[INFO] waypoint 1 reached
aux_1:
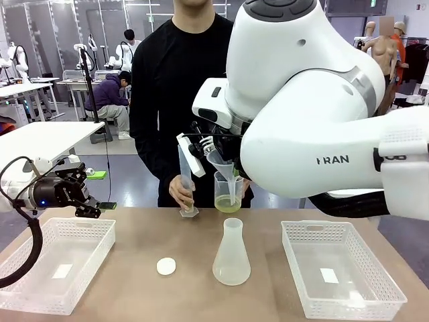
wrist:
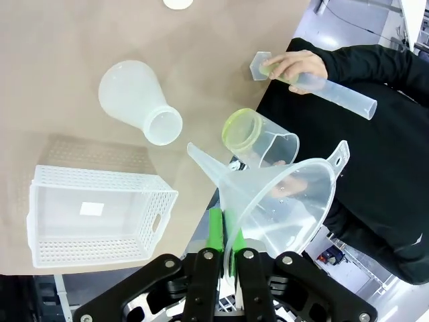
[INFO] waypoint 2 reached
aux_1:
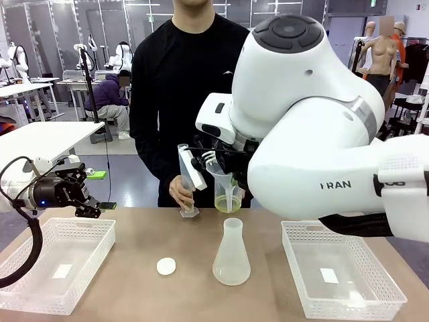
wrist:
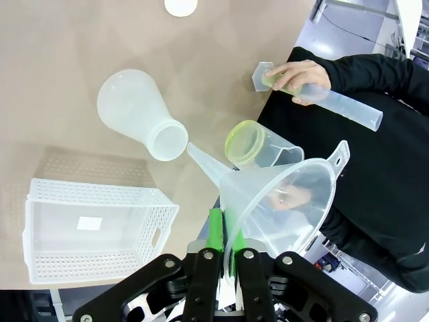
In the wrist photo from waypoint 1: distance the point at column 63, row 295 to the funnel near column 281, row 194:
151 centimetres
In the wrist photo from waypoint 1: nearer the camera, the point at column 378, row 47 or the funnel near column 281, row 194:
the funnel near column 281, row 194
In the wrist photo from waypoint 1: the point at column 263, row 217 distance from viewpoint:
17 centimetres
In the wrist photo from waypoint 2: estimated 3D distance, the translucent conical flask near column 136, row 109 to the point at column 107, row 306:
24 centimetres
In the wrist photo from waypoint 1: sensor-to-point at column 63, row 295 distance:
108 centimetres
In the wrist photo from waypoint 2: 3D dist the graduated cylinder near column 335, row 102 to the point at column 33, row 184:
50 centimetres
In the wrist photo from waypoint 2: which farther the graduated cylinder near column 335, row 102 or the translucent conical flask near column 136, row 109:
the graduated cylinder
